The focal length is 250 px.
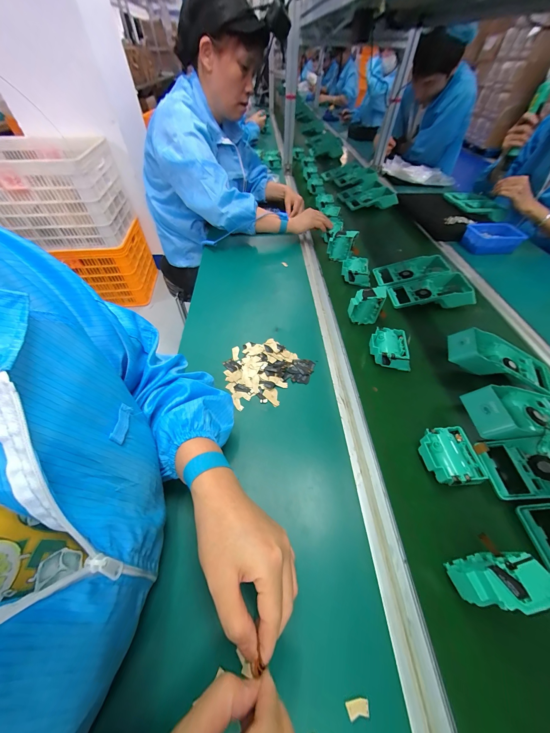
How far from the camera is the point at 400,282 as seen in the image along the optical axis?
63.8 cm

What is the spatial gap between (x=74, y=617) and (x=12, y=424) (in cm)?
13.3

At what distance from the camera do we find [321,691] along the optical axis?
23.8 cm

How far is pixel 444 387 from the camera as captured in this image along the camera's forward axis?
472 mm

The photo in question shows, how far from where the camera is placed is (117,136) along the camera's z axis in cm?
136.6

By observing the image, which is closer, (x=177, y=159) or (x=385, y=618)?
(x=385, y=618)

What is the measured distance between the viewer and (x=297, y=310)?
57.8 cm

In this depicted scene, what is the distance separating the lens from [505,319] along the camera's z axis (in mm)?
589

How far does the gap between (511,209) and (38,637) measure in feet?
4.77

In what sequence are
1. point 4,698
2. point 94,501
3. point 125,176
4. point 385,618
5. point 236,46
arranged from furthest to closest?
point 125,176
point 236,46
point 385,618
point 94,501
point 4,698

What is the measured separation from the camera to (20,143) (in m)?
1.31

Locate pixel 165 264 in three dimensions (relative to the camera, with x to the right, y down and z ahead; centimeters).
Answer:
(-44.3, -41.3, 100.2)

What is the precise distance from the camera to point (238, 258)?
744 mm

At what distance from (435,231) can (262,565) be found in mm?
1120

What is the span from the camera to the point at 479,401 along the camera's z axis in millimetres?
399

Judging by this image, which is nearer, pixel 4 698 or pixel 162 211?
pixel 4 698

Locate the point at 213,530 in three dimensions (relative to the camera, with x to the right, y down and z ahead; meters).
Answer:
(-0.053, 0.142, 0.214)

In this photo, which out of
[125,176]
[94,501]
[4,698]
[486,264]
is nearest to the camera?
[4,698]

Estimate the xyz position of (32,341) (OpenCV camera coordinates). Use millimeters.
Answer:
(-189, -20, 193)

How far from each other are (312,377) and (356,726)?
1.284 feet

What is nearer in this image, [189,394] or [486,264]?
[189,394]

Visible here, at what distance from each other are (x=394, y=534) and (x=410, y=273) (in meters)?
0.62

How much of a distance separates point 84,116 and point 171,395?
1.89m
